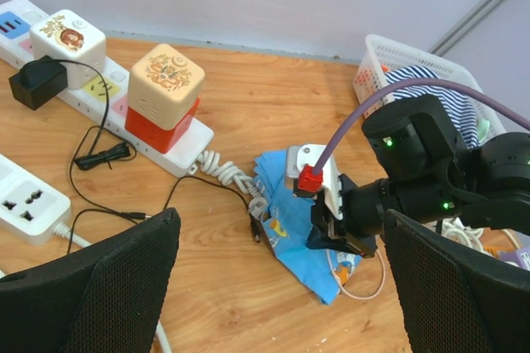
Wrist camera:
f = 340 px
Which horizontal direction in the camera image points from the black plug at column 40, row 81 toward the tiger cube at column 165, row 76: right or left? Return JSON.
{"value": "right"}

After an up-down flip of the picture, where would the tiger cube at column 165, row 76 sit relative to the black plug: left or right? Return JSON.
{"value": "right"}

